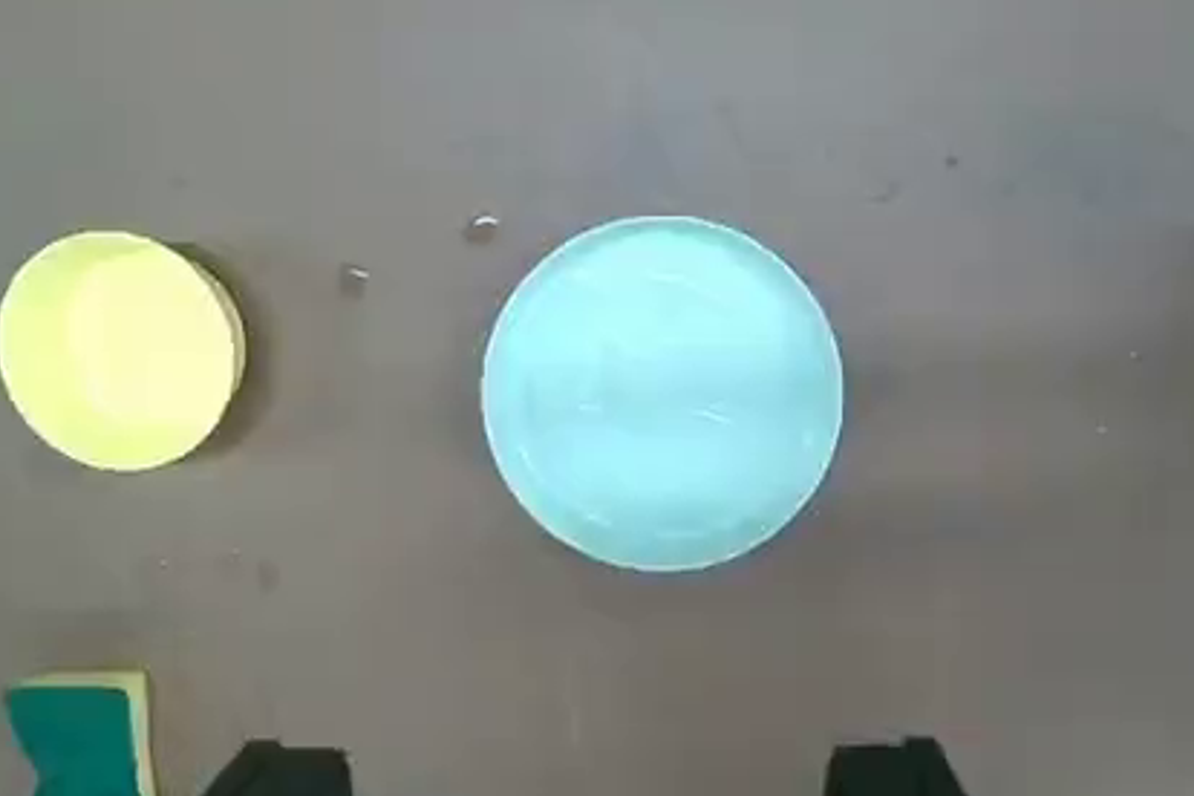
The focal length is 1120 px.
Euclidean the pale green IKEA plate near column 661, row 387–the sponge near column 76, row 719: 14.3 inches
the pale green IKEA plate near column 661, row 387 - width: 7.2 inches
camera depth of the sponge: 23.5 inches
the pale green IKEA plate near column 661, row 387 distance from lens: 23.0 inches
